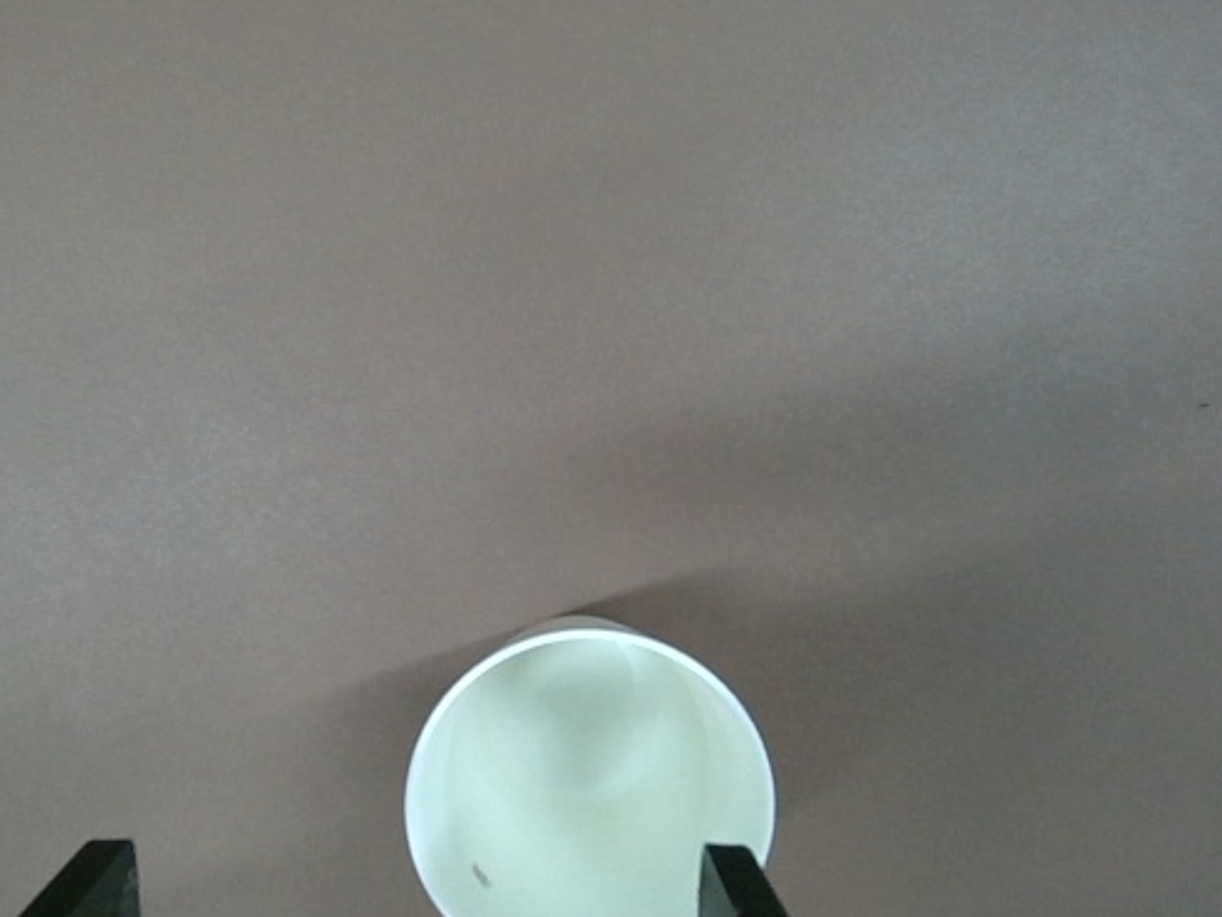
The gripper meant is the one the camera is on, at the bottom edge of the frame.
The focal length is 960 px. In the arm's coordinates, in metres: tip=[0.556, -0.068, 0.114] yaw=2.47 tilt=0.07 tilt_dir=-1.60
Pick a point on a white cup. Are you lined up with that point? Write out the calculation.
White cup: pixel (587, 758)
Spot straight below the gripper: (445, 795)
Error right in the picture: about 0.037 m
Error up in the picture: about -0.006 m (measured in the arm's xy plane; from this camera angle, the point appears above the landing spot)
Picture right, in the arm's axes = (cos(yaw), sin(yaw)) = (cos(2.47), sin(2.47)) = (-0.783, 0.622)
Picture up, in the arm's axes = (-sin(yaw), cos(yaw)) = (-0.622, -0.783)
Move = error right * picture right + error up * picture up = 0.037 * (-0.783, 0.622) + (-0.006) * (-0.622, -0.783) = (-0.025, 0.028) m
Goal = tip + move = (0.556, -0.068) + (-0.025, 0.028) = (0.531, -0.040) m
Length of the move = sqrt((-0.025)^2 + 0.028^2) = 0.038 m
Lined up (within 0.02 m)? 0.038 >= 0.02, so no
